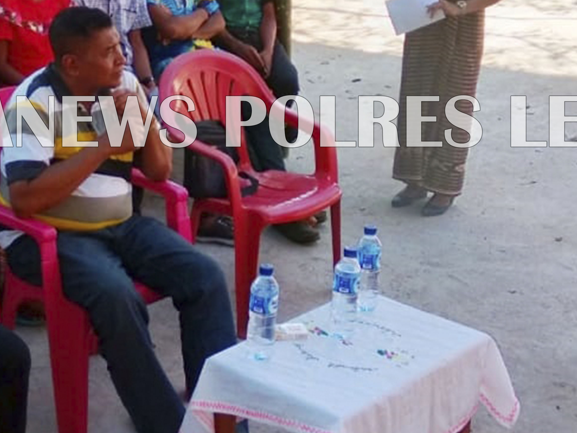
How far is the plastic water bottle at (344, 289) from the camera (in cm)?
309.8
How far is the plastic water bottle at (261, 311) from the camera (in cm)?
289.6
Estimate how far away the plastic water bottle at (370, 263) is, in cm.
339.1
